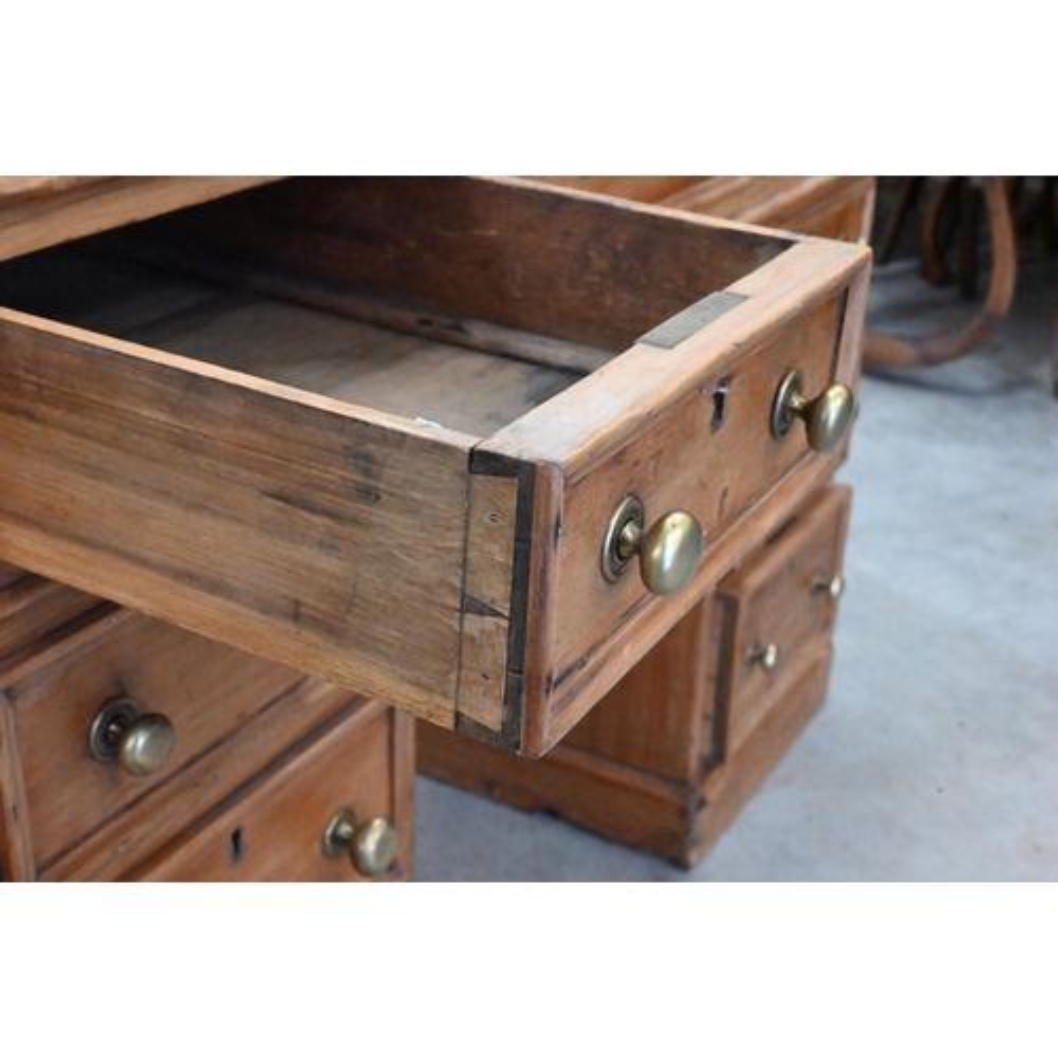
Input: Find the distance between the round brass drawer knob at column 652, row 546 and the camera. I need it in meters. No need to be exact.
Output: 1.2 meters
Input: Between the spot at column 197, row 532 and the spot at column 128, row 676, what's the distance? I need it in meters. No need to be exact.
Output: 0.2 meters
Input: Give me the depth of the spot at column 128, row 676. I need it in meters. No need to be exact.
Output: 1.4 meters
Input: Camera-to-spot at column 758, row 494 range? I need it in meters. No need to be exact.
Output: 1.3 meters
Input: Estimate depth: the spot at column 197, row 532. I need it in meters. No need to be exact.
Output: 1.2 meters
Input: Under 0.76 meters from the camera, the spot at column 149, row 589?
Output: No
